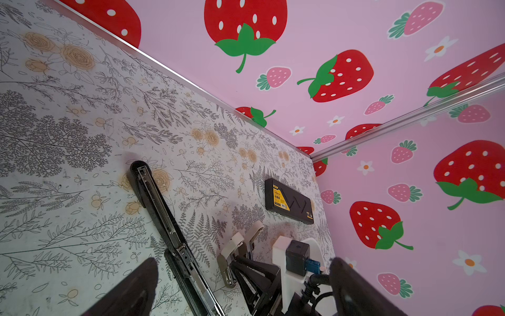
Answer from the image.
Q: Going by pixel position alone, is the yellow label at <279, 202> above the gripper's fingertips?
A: Yes.
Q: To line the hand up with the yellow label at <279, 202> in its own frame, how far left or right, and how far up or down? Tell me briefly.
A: It's 0.106m right and 0.234m down in the gripper's frame.
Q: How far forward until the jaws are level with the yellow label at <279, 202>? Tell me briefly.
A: Around 0.355m forward.
